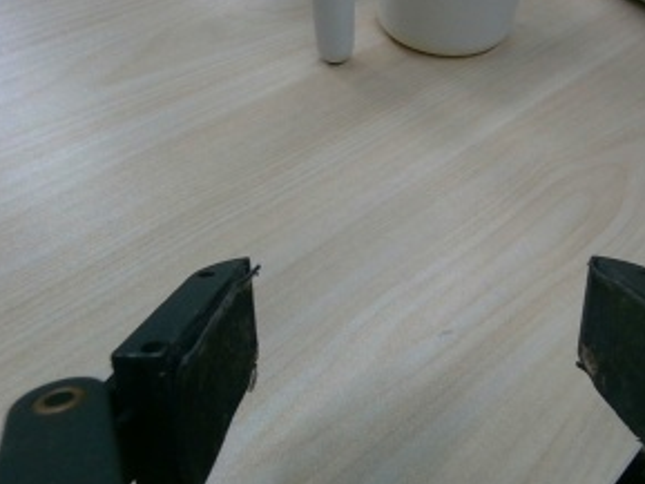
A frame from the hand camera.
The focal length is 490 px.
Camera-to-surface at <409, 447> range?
4.9 inches.

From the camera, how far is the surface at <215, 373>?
Looks like 3.3 inches.

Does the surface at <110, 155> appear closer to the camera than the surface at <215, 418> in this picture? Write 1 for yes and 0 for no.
0

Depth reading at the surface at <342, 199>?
That's 7.1 inches.

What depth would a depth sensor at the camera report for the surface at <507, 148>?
About 7.6 inches.

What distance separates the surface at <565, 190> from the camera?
Looks like 7.0 inches.

